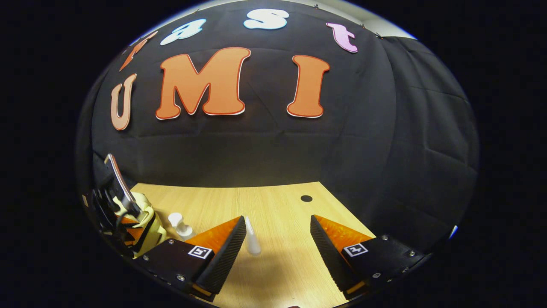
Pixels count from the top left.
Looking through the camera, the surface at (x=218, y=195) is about 23in away.
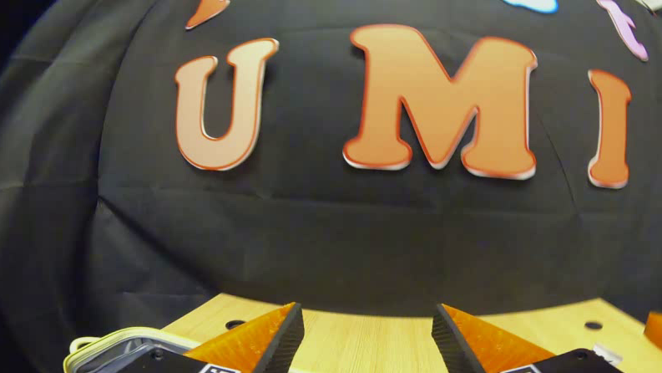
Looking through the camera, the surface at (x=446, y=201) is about 18in away.
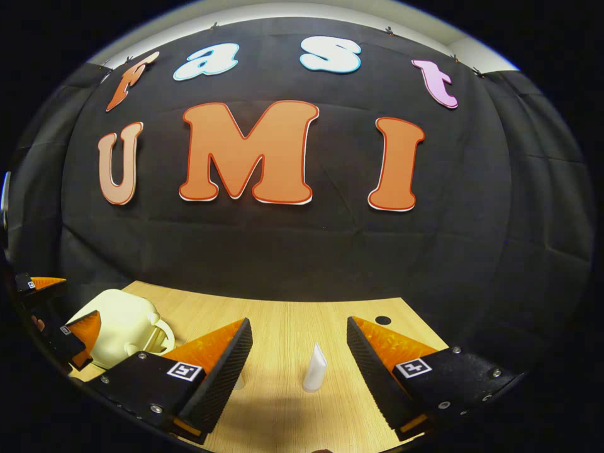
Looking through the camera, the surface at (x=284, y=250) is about 23in away.
